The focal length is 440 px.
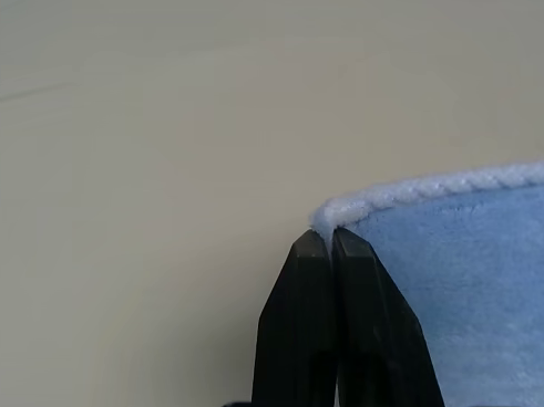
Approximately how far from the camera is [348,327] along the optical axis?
73 millimetres

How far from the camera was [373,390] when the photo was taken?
0.226 ft

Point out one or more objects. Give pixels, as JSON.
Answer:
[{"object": "white twisted stitched cord", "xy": [462, 186]}]

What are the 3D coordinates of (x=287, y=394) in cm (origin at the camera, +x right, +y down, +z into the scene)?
(0.2, 2.8, 6.5)

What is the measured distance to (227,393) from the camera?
193 mm

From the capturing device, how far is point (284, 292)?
84 millimetres

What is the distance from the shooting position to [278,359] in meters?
0.070

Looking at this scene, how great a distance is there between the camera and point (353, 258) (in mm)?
88

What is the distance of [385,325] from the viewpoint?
73 mm

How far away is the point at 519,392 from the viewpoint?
0.151 meters

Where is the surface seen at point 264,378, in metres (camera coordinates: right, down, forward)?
(-0.001, 0.027, 0.069)
